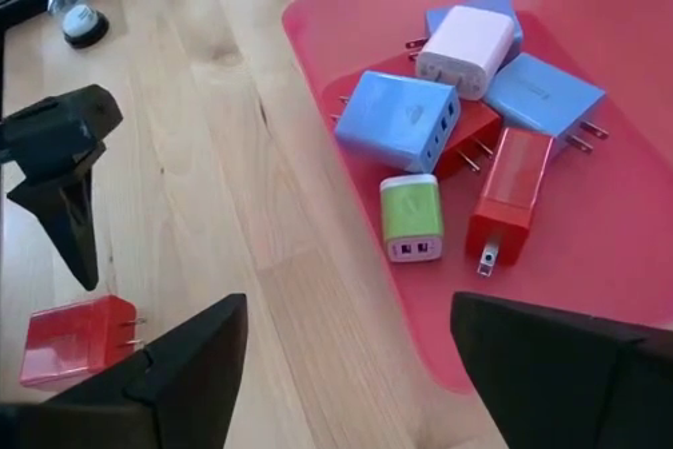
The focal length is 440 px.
### does the red tray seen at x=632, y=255 fall within 0.3 m of gripper tips
Reply YES or NO.
YES.

